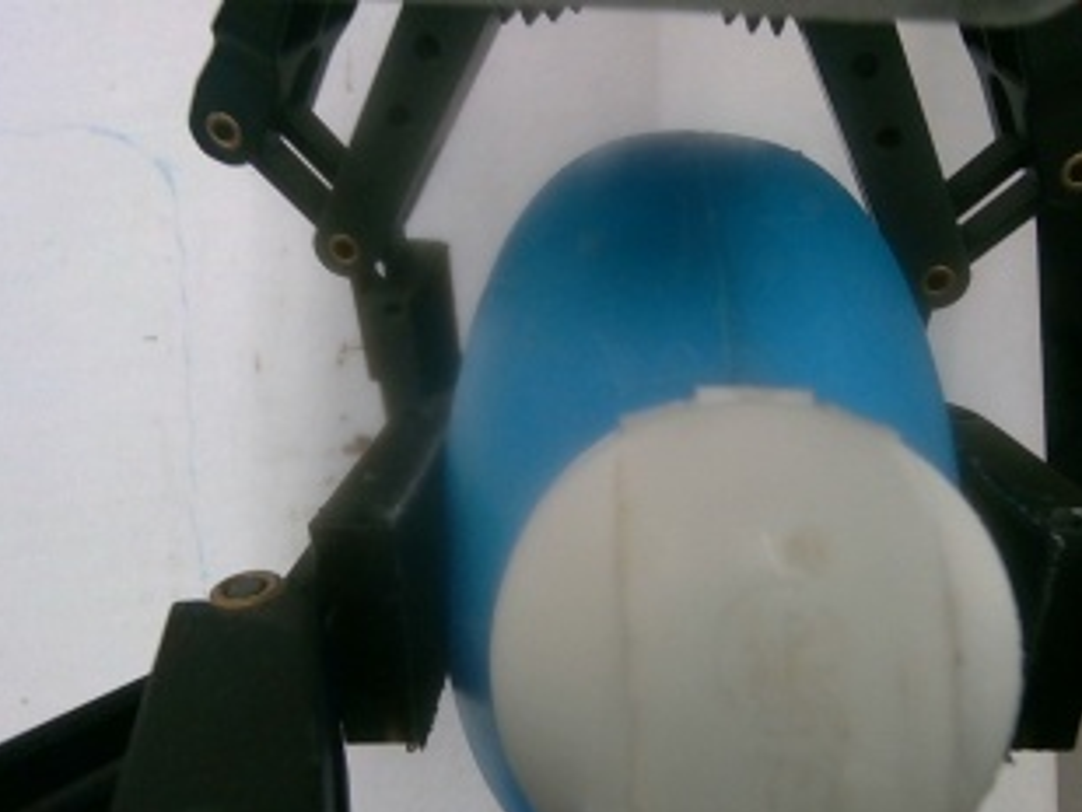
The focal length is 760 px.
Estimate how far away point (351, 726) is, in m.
0.077
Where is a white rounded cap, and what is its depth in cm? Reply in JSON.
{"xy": [758, 624], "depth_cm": 5.5}
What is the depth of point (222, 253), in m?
0.263
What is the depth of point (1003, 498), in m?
0.079
